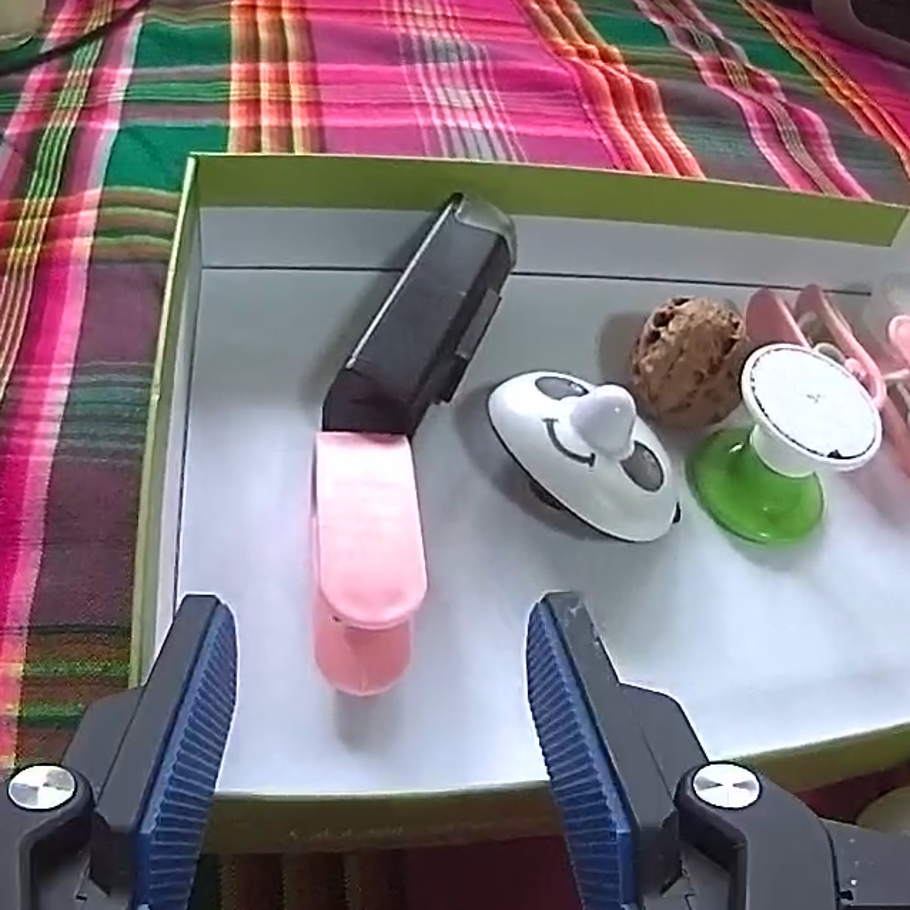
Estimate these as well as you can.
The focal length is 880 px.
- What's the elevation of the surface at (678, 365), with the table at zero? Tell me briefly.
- Measured up from the table, the surface at (678, 365) is at 0.020m.
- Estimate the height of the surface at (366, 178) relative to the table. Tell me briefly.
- The surface at (366, 178) is 0.030m above the table.
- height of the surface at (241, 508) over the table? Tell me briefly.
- Measured up from the table, the surface at (241, 508) is at 0.000m.
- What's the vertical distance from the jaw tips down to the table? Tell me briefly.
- The fingertips are 0.030m off the table.
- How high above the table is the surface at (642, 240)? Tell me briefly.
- The surface at (642, 240) is 0.015m above the table.
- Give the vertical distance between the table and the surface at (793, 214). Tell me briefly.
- Relative to the table, the height of the surface at (793, 214) is 0.030m.
